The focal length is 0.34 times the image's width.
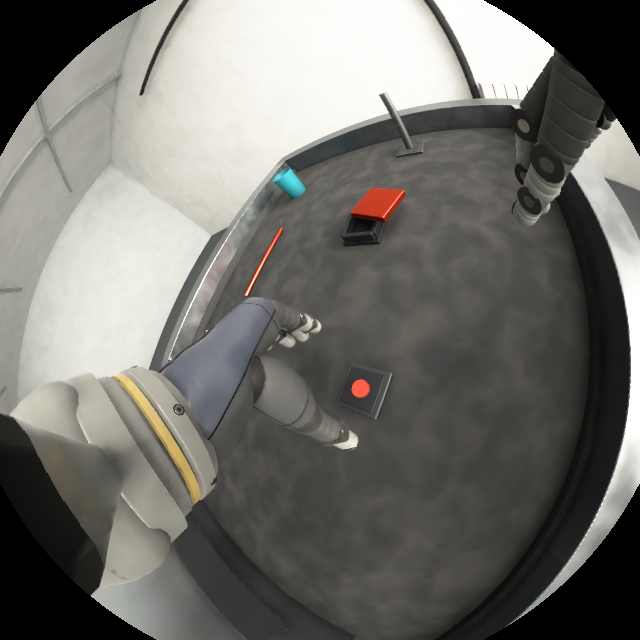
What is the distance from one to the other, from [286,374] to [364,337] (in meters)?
0.185

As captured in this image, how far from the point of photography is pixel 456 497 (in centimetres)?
13.0

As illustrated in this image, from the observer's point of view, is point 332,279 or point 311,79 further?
point 311,79

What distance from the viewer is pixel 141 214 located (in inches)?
130.68

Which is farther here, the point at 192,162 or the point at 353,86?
the point at 192,162

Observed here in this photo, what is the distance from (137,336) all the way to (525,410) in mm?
5688

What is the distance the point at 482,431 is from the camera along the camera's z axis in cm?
14.8

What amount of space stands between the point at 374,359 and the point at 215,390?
209mm

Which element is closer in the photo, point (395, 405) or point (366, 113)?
point (395, 405)

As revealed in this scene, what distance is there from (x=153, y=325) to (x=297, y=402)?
5.524 metres

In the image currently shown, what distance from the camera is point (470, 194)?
252mm

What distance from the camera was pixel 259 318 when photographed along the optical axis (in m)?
0.116

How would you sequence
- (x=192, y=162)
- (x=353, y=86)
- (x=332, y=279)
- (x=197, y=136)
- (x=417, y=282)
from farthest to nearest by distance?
1. (x=192, y=162)
2. (x=197, y=136)
3. (x=353, y=86)
4. (x=332, y=279)
5. (x=417, y=282)

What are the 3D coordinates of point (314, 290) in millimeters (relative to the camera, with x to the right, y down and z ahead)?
(-9, -49, 360)

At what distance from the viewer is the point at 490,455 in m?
0.132

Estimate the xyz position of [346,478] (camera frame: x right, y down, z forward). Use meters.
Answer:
(0.031, 0.183, 0.202)

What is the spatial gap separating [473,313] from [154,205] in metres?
5.852

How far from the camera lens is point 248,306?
12.2 centimetres

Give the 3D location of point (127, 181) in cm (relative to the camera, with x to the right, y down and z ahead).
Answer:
(-438.9, -315.8, 278.3)

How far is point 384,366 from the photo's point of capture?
0.786 ft

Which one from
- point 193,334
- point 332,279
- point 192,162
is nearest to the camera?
point 332,279

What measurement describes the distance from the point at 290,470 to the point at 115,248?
18.082 feet

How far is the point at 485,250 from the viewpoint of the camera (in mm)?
213
